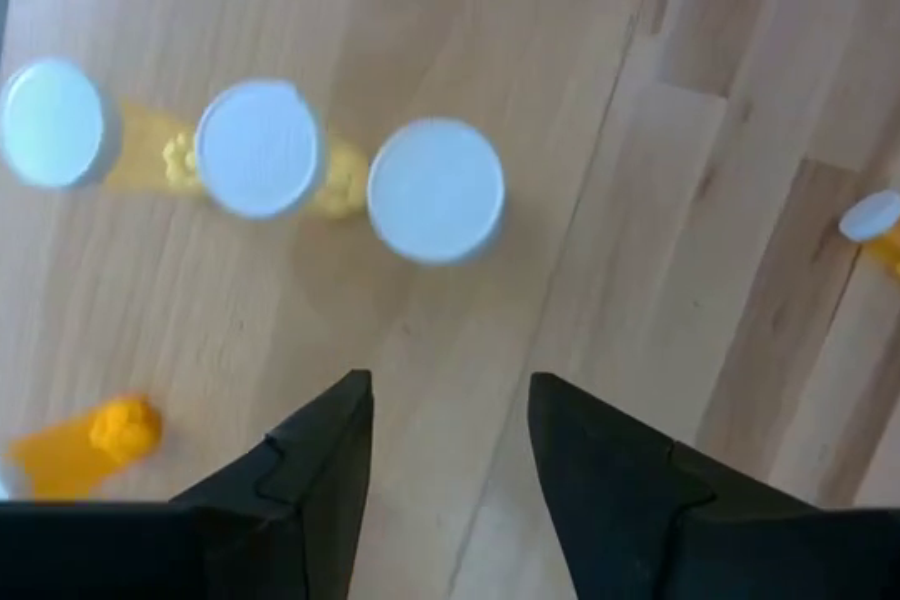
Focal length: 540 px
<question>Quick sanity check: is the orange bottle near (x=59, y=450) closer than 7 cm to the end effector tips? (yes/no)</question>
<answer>no</answer>
